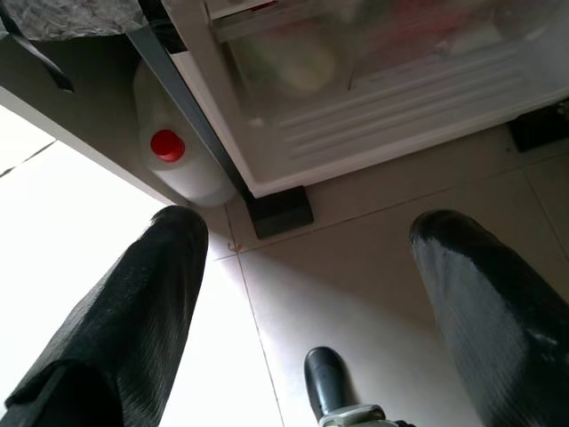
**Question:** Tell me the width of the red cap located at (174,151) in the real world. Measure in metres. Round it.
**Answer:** 0.04 m

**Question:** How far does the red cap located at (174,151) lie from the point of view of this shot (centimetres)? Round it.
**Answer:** 48 cm

